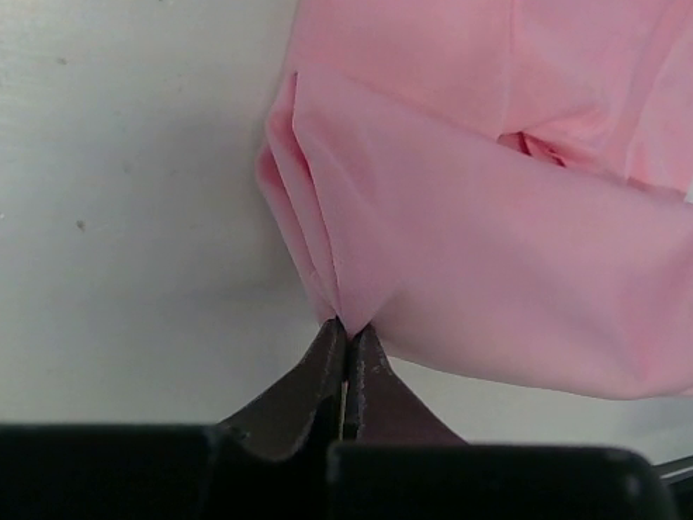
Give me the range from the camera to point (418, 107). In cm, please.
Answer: About 21.3 centimetres
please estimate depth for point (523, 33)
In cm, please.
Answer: About 22.2 centimetres
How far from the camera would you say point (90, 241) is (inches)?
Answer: About 7.3 inches
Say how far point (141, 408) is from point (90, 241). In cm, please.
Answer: About 6.8 centimetres
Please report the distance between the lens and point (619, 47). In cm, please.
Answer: About 24.9 centimetres
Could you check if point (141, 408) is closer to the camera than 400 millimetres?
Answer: Yes
